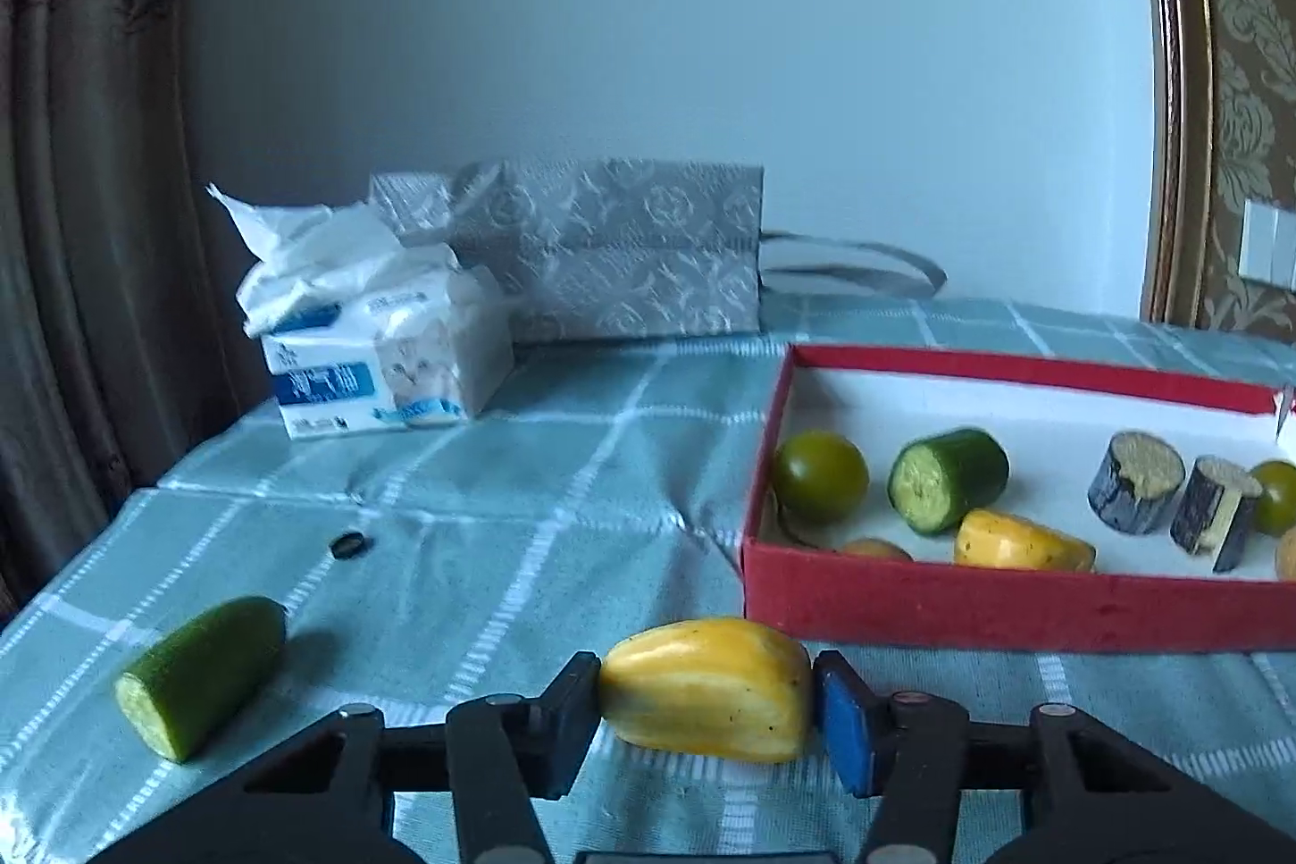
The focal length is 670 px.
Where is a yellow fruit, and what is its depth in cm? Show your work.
Pixel: (726, 687)
Endpoints: (601, 671), (811, 698)
Apparent span = sqrt((811 - 601)^2 + (698 - 671)^2) = 212 px
True span: about 4.6 cm
Distance = focal length * true span / apparent span = 670 * 4.6 / 212 = 14.5 cm
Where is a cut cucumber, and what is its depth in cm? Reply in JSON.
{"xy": [196, 679], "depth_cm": 15.6}
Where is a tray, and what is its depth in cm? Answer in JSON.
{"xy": [1054, 413], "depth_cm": 32.3}
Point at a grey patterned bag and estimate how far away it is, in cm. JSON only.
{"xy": [613, 247], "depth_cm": 43.2}
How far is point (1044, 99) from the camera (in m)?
0.564
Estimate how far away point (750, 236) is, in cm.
42.9
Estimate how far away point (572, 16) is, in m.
0.587
